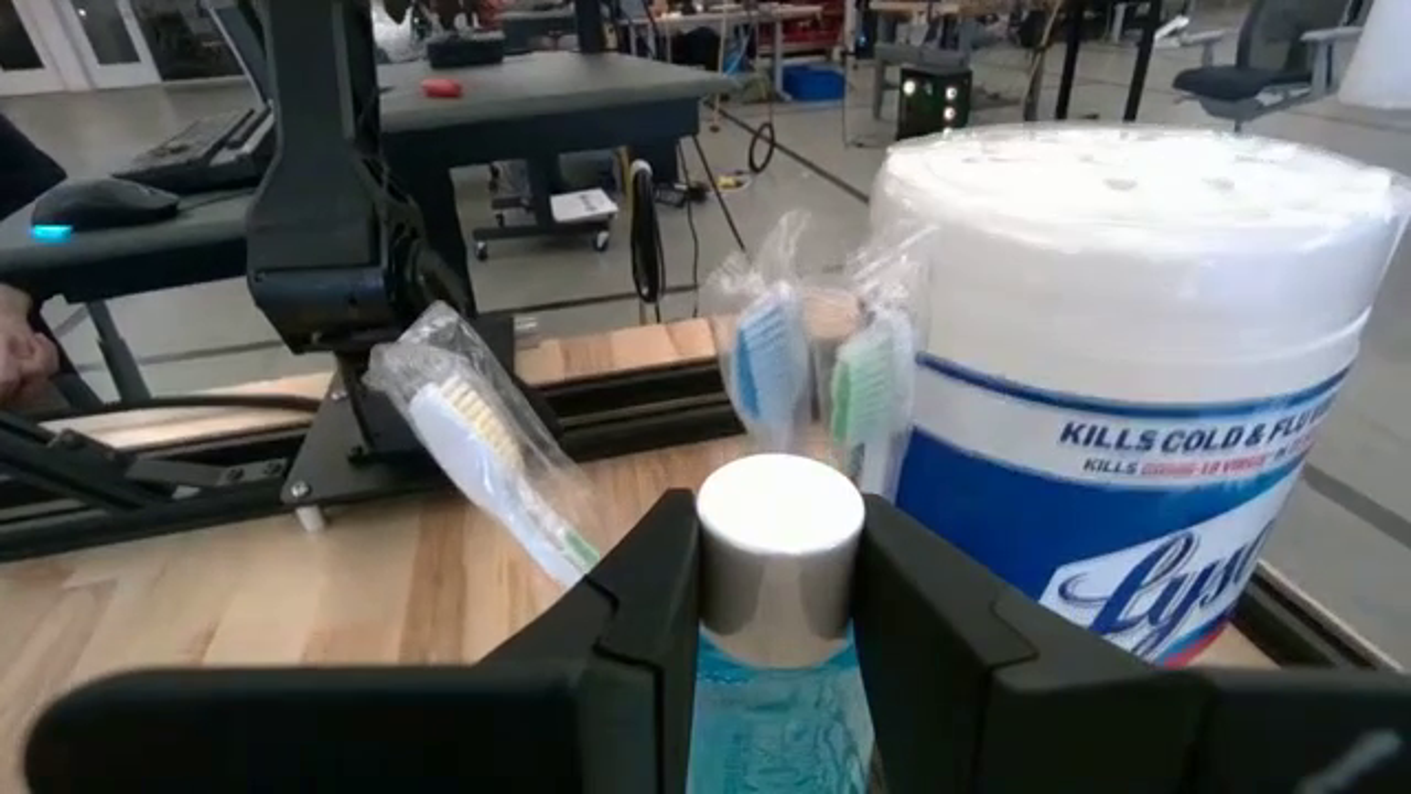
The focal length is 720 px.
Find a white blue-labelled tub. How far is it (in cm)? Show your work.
Pixel: (1147, 420)
Edges: (921, 280), (1315, 433)
Apparent size = √((1315 - 921)² + (433 - 280)²) = 423 px
True size ≈ 8.7 cm
Distance from the camera = focal length · true size / apparent size = 720 · 8.7 / 423 = 14.8 cm
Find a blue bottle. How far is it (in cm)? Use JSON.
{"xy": [772, 706], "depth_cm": 9.9}
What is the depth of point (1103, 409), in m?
0.141
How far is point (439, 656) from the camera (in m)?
0.319
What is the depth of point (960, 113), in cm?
445.3
